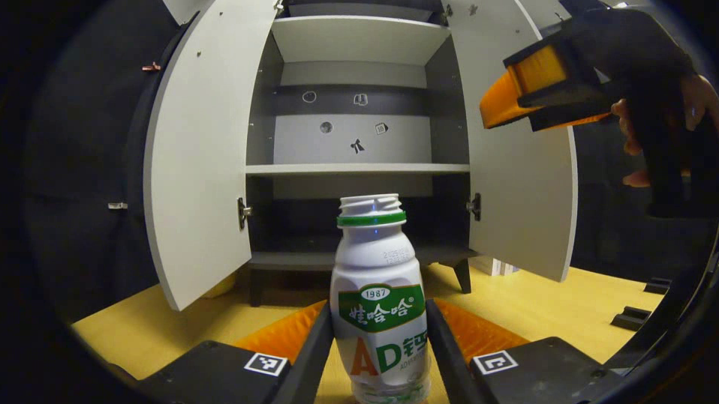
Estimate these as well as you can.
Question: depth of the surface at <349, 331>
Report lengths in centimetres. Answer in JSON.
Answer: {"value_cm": 11.4}

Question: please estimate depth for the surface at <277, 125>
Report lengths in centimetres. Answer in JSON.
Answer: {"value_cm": 69.5}

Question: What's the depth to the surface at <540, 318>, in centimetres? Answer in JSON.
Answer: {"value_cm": 33.6}

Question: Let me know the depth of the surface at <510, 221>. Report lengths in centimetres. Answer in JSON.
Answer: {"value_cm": 36.2}

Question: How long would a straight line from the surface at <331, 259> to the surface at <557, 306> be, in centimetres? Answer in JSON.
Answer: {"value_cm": 53.7}

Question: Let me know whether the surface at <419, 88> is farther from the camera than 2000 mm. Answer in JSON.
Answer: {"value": false}

